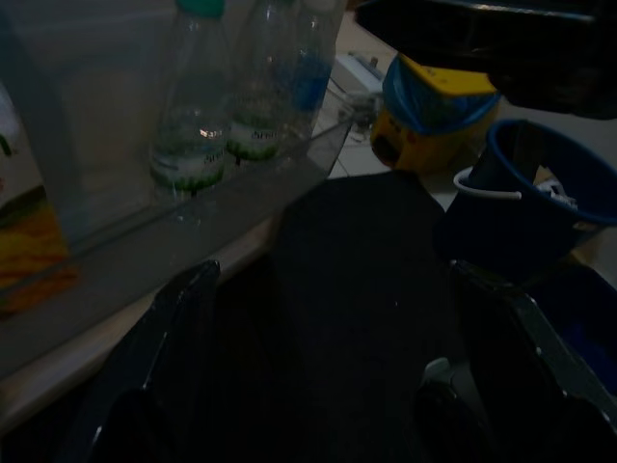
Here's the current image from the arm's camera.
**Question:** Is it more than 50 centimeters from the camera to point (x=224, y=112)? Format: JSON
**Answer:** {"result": false}

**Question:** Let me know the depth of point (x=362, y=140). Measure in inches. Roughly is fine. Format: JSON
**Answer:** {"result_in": 41}

